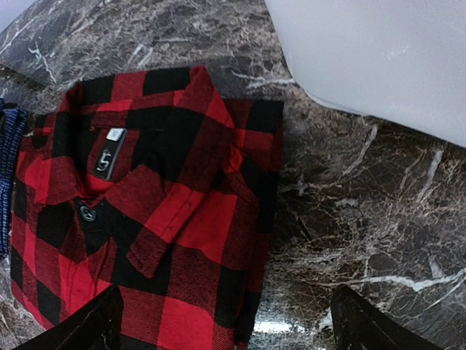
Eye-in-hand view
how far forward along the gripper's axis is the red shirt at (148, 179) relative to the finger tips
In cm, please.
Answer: About 5.5 centimeters along the axis.
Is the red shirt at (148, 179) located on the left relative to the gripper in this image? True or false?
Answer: True
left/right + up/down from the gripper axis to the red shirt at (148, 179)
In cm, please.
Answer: It's 4.3 centimeters to the left and 2.9 centimeters up in the gripper's frame.
